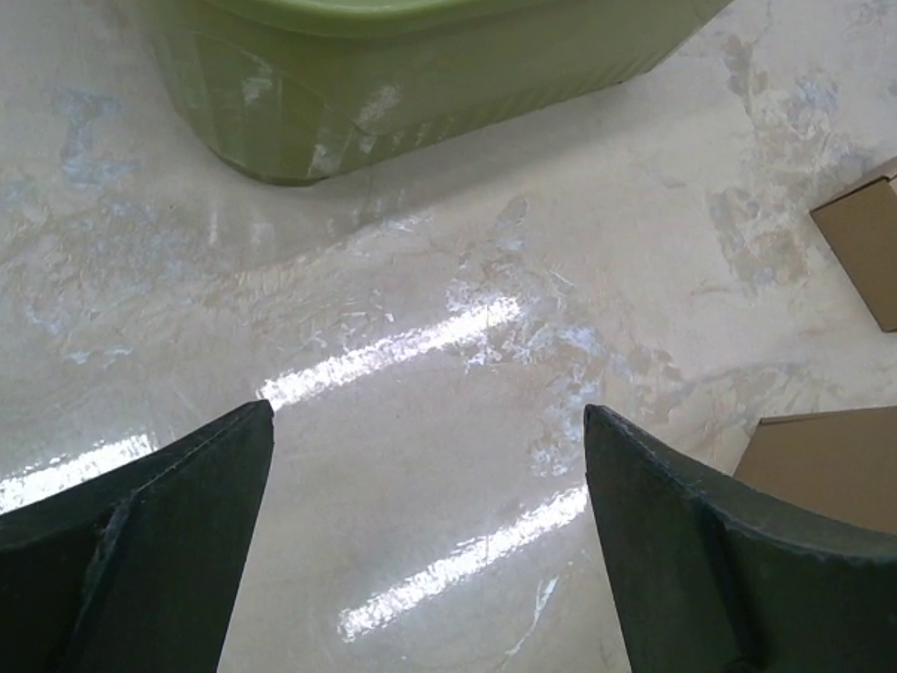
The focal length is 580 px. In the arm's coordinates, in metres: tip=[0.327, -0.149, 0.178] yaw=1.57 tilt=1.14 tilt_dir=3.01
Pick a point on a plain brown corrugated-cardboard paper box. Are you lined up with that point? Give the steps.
Plain brown corrugated-cardboard paper box: pixel (872, 226)
Going straight down, the gripper lands at: (348, 453)
Gap right in the picture: about 0.363 m
Gap up in the picture: about 0.164 m
Picture right, in the arm's axes = (cos(yaw), sin(yaw)) = (cos(1.57), sin(1.57)) = (0.001, 1.000)
Picture up, in the arm's axes = (-sin(yaw), cos(yaw)) = (-1.000, 0.001)
Move = gap right * picture right + gap up * picture up = 0.363 * (0.001, 1.000) + 0.164 * (-1.000, 0.001) = (-0.164, 0.363) m
Goal = tip + move = (0.327, -0.149) + (-0.164, 0.363) = (0.163, 0.214) m
Length of the move = sqrt((-0.164)^2 + 0.363^2) = 0.398 m
Lined up (within 0.02 m)? 0.398 >= 0.02, so no
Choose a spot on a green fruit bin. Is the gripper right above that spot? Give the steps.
Green fruit bin: pixel (308, 82)
Going straight down, the gripper lands at: (348, 453)
Gap right in the picture: about -0.037 m
Gap up in the picture: about 0.124 m
Picture right, in the arm's axes = (cos(yaw), sin(yaw)) = (cos(1.57), sin(1.57)) = (0.001, 1.000)
Picture up, in the arm's axes = (-sin(yaw), cos(yaw)) = (-1.000, 0.001)
Move = gap right * picture right + gap up * picture up = -0.037 * (0.001, 1.000) + 0.124 * (-1.000, 0.001) = (-0.124, -0.037) m
Goal = tip + move = (0.327, -0.149) + (-0.124, -0.037) = (0.203, -0.186) m
Length of the move = sqrt((-0.124)^2 + (-0.037)^2) = 0.129 m
Lined up (within 0.02 m)? 0.129 >= 0.02, so no
